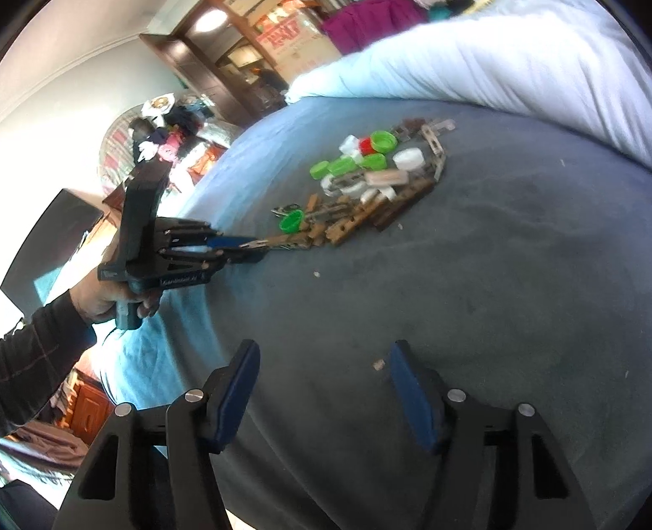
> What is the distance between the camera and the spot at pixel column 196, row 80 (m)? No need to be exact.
~1.74 metres.
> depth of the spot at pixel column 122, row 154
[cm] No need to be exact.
~142 centimetres.
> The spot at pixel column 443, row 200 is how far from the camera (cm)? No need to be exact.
~18 centimetres.
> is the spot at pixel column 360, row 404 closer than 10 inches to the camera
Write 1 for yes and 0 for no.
1
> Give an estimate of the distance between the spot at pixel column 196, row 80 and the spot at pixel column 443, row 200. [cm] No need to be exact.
~264 centimetres.
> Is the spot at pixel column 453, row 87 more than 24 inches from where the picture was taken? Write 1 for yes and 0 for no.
0
